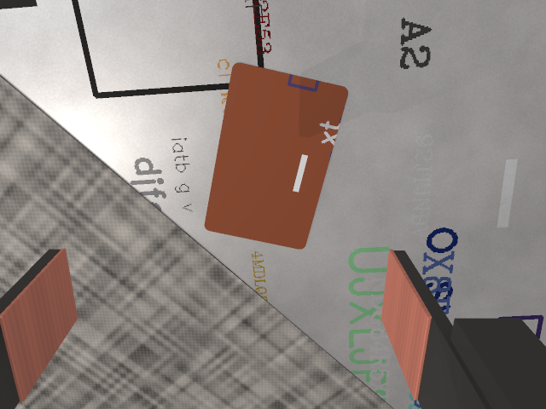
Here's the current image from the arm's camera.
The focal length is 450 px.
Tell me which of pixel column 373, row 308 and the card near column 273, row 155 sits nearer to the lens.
the card near column 273, row 155

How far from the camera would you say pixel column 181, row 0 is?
191 mm

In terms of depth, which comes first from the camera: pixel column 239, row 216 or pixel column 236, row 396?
pixel column 239, row 216

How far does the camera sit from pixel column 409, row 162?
216 mm

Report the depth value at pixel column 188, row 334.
258 mm

